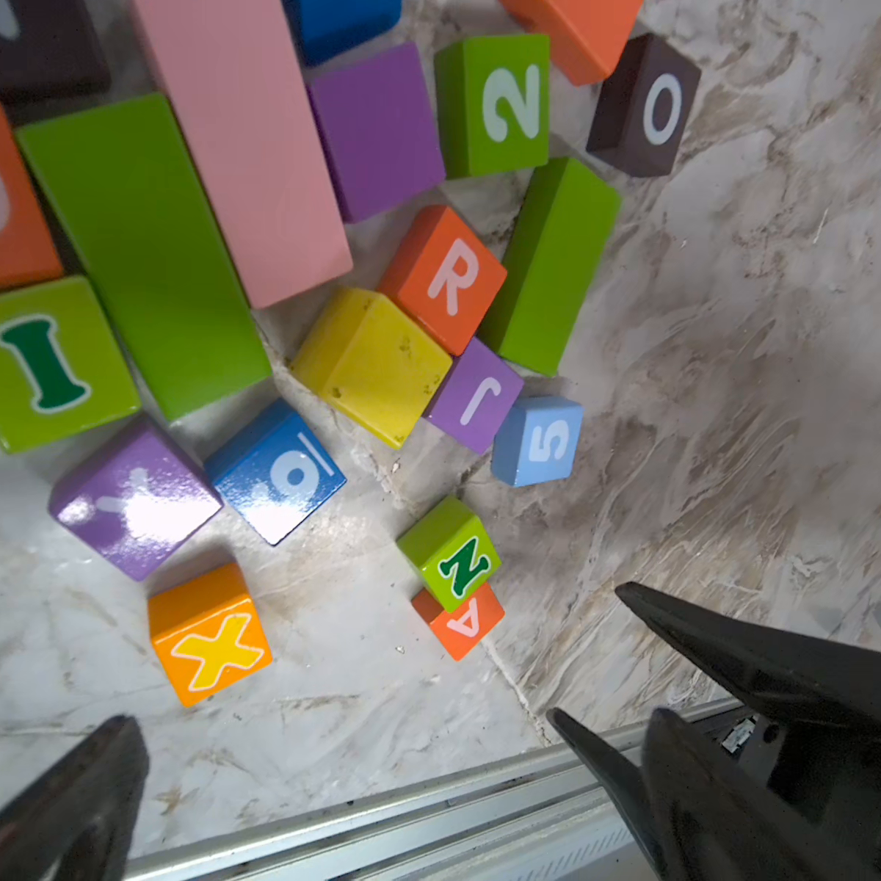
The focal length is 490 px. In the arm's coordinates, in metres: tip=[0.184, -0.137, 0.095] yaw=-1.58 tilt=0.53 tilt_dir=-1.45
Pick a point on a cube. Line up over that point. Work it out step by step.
Cube: pixel (28, 346)
Spot straight below the gripper: (267, 532)
Error right in the picture ≈ -0.048 m
Error up in the picture ≈ 0.065 m
Picture right, in the arm's axes = (cos(yaw), sin(yaw)) = (cos(-1.58), sin(-1.58)) = (-0.009, -1.000)
Picture up, in the arm's axes = (-sin(yaw), cos(yaw)) = (1.000, -0.009)
Move = error right × picture right + error up × picture up = -0.048 × (-0.009, -1.000) + 0.065 × (1.000, -0.009) = (0.065, 0.047) m
Goal = tip + move = (0.184, -0.137) + (0.065, 0.047) = (0.249, -0.090) m
Length of the move = √(0.065² + 0.047²) = 0.080 m
Lined up before moving (within 0.02 m)? 0.080 ≥ 0.02, so no
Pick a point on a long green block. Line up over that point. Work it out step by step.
Long green block: pixel (567, 218)
Spot straight below the gripper: (267, 532)
Error right in the picture ≈ 0.100 m
Error up in the picture ≈ 0.088 m
Picture right, in the arm's axes = (cos(yaw), sin(yaw)) = (cos(-1.58), sin(-1.58)) = (-0.009, -1.000)
Picture up, in the arm's axes = (-sin(yaw), cos(yaw)) = (1.000, -0.009)
Move = error right × picture right + error up × picture up = 0.100 × (-0.009, -1.000) + 0.088 × (1.000, -0.009) = (0.087, -0.101) m
Goal = tip + move = (0.184, -0.137) + (0.087, -0.101) = (0.271, -0.238) m
Length of the move = √(0.087² + (-0.101)²) = 0.133 m
Lined up before moving (within 0.02 m)? 0.133 ≥ 0.02, so no
